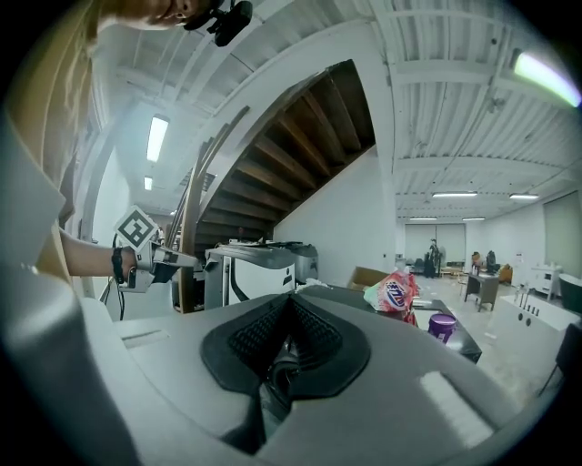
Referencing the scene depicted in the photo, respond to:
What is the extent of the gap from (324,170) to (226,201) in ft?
4.180

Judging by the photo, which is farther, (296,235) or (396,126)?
(296,235)

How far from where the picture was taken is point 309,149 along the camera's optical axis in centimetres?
133.0

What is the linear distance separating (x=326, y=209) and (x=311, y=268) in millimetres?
832

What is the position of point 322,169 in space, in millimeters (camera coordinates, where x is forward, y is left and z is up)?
(1685, -382, 744)

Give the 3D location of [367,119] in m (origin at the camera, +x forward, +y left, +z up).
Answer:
(1.212, -0.852, 1.222)

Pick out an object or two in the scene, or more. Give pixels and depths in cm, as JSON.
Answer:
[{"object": "machine", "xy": [259, 275], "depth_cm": 81.6}]

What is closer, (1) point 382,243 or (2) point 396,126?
(2) point 396,126

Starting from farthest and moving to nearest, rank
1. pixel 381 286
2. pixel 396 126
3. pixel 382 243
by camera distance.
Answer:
1. pixel 382 243
2. pixel 396 126
3. pixel 381 286

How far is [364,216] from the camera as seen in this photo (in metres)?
1.630

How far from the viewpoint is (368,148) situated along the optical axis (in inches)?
61.66

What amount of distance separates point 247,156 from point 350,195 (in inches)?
52.71

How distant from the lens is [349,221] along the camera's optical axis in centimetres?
171.1

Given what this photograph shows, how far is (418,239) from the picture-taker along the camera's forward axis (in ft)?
14.393

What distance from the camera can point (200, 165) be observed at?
1.425 m

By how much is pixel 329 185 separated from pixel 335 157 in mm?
404

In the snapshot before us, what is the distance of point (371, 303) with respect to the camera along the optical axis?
0.567m

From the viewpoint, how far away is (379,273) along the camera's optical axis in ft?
3.553
